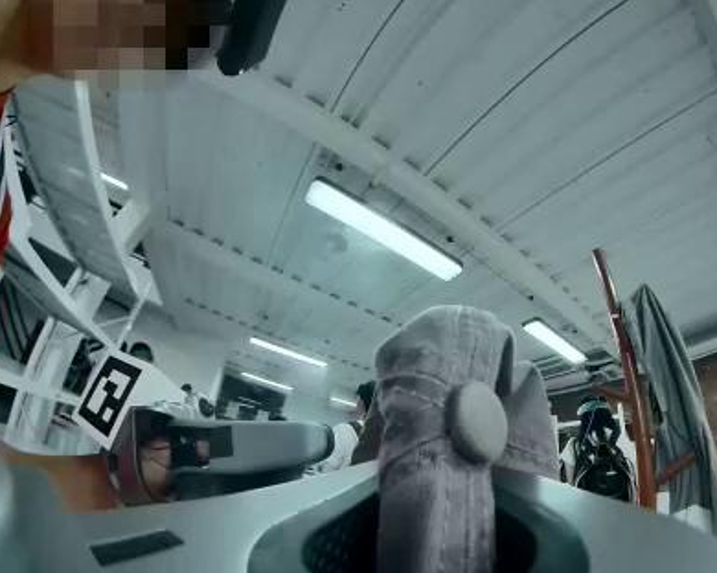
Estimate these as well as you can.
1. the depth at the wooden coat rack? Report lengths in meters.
0.36 m
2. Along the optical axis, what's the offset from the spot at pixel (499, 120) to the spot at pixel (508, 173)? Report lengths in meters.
0.23 m
